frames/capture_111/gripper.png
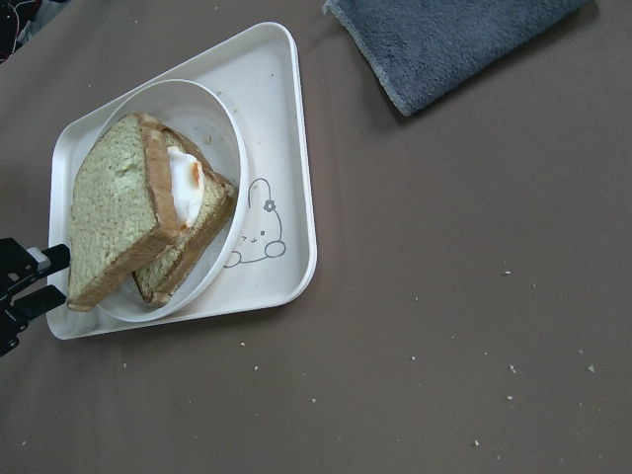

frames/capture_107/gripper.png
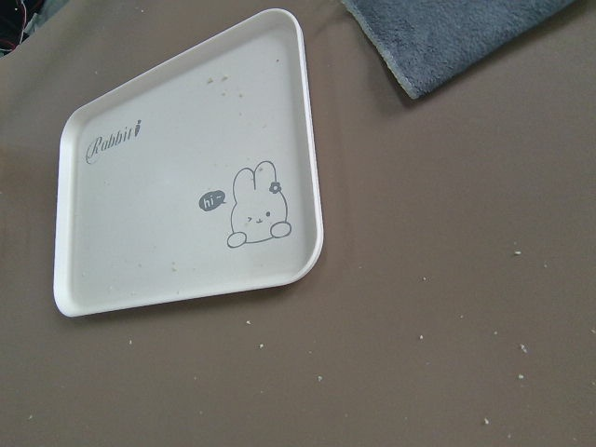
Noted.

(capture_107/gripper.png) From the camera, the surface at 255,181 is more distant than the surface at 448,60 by seven centimetres.
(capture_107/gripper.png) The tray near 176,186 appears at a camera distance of thirty-eight centimetres.
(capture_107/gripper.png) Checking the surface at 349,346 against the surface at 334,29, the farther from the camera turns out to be the surface at 334,29.
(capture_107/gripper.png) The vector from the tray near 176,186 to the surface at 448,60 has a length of twenty-four centimetres.
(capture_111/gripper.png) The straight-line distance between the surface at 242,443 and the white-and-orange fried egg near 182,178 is twenty centimetres.
